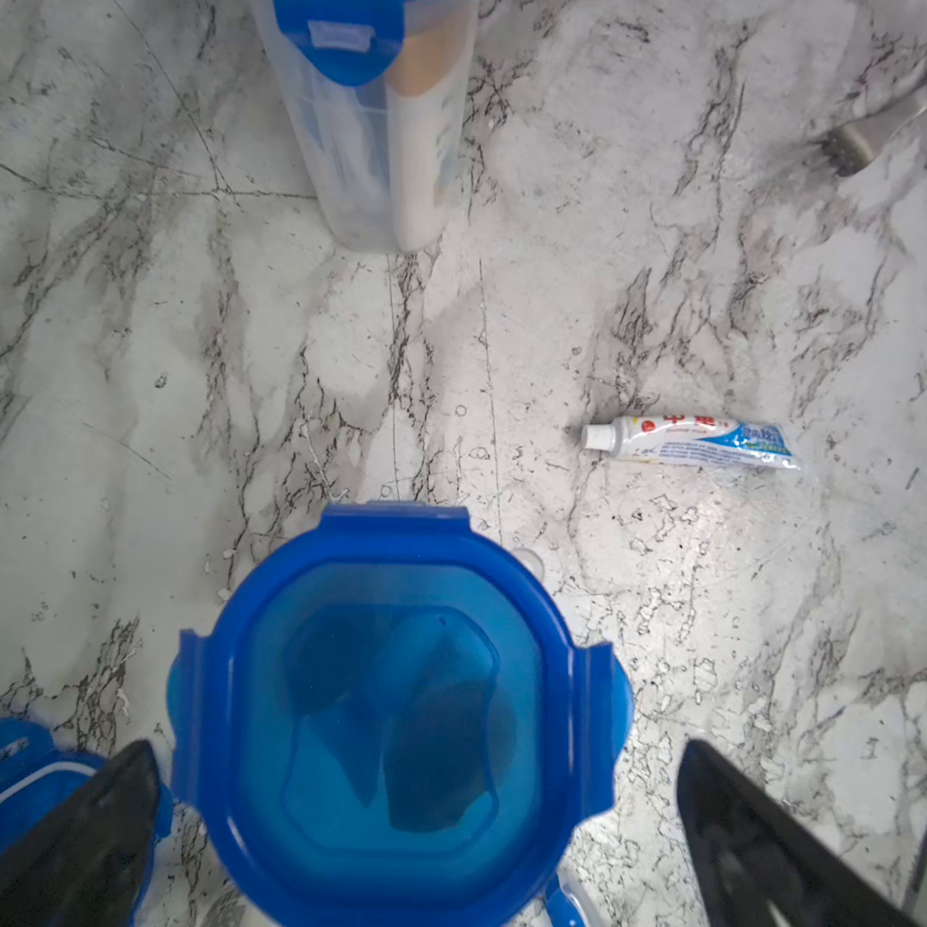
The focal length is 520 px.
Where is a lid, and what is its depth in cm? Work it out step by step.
Pixel: (401, 725)
Endpoints: (236, 590), (546, 881)
Apparent span = sqrt((546 - 236)^2 + (881 - 590)^2) = 425 px
Actual span: about 8.1 cm
Distance = focal length * actual span / apparent span = 520 * 8.1 / 425 = 9.9 cm
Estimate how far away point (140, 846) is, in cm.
8.8
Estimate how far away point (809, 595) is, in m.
0.249
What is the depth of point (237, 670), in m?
0.103
